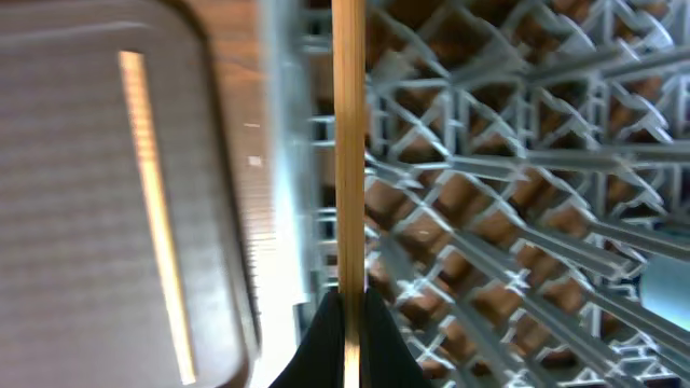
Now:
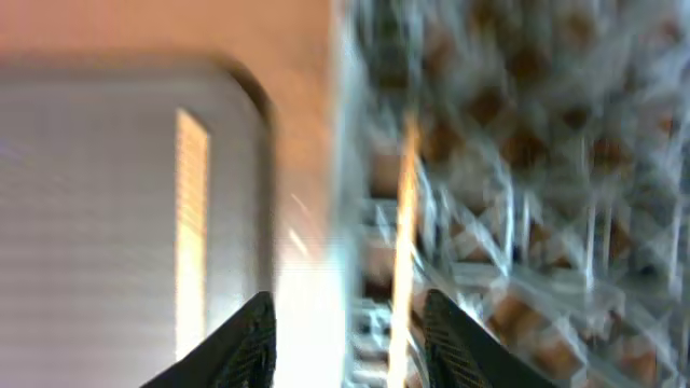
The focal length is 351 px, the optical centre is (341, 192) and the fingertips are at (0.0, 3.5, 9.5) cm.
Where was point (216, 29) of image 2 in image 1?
out of view
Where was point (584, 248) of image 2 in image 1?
[516, 134]
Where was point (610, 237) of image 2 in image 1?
[539, 119]
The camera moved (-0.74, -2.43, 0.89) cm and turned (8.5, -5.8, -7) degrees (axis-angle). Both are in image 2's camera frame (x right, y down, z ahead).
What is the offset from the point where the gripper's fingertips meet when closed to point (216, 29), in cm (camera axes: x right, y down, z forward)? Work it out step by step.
In image 1: out of view, so can't triangulate
Estimated depth: about 24.9 cm
Right of the camera: about -9.0 cm
Down from the camera: about -11.7 cm
From the fingertips = (right, down, depth) - fingertips = (-9.0, -11.7, 24.9) - (0.0, 3.5, 9.5) = (-9.0, -15.2, 15.4) cm
Between the fingers? no
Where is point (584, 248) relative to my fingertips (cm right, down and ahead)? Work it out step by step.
In image 1: (516, 134)
Lens distortion: small
Corrected for the turn = (516, 134) rotated by (-8.5, 5.8, 7) degrees = (564, 210)
Parallax in y = 210 - 248 = -38 px
Pixels from centre = 210 - 192 = 18 px
Depth = (focal length * move down - pixels from centre * move ahead) / parallax = (351 * (-2.43) - 18 * 0.89) / (-38) = (-852.93 - 16.02) / (-38) = -868.95 / (-38) = 22.9 cm
Right of the camera: about 16.1 cm
Down from the camera: about 3.7 cm
From the fingertips = (right, down, depth) - fingertips = (16.1, 3.7, 22.9) - (0.0, 3.5, 9.5) = (16.1, 0.2, 13.4) cm
Between the fingers? no
